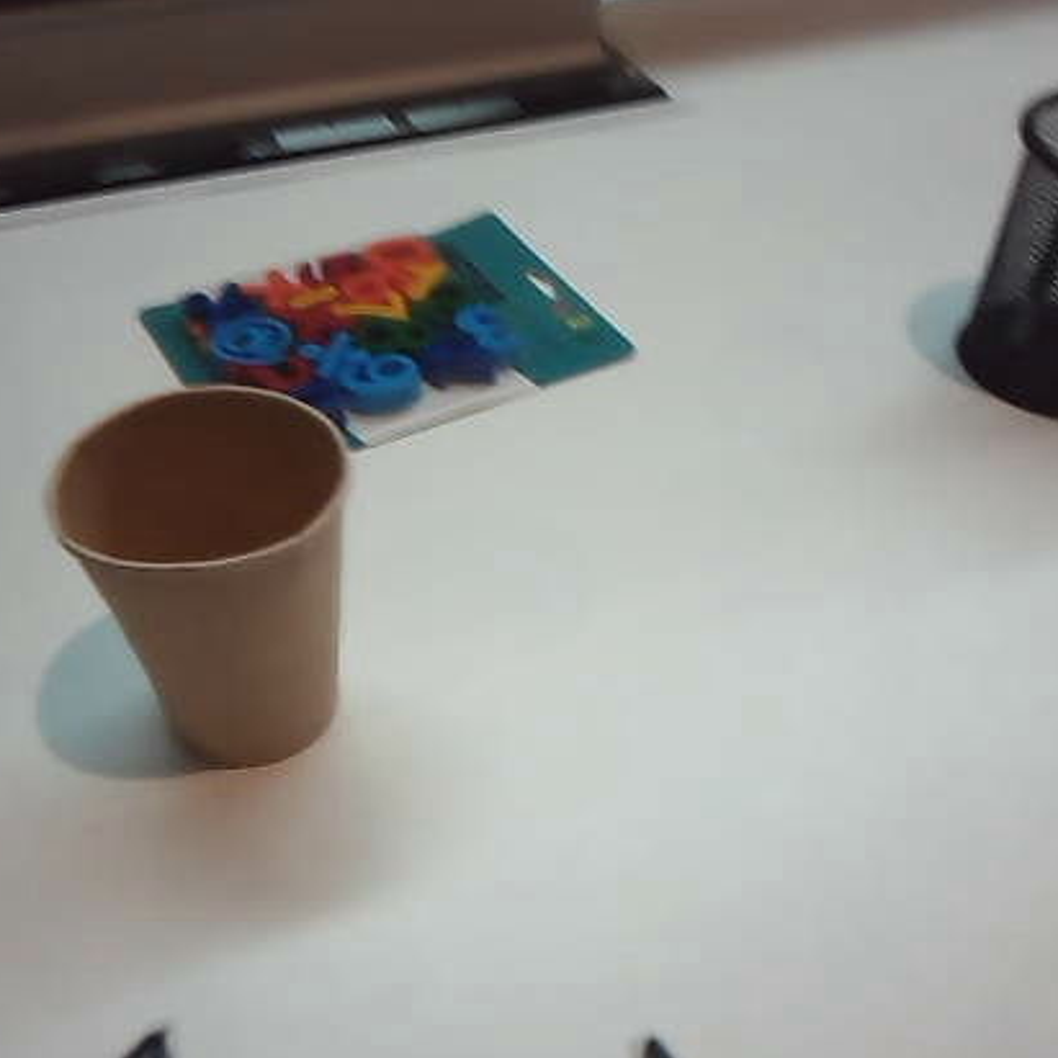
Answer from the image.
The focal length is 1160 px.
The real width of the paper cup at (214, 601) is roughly 6.6 cm.
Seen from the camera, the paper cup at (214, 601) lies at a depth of 28.8 cm.
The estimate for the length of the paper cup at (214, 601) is 10.5 cm.
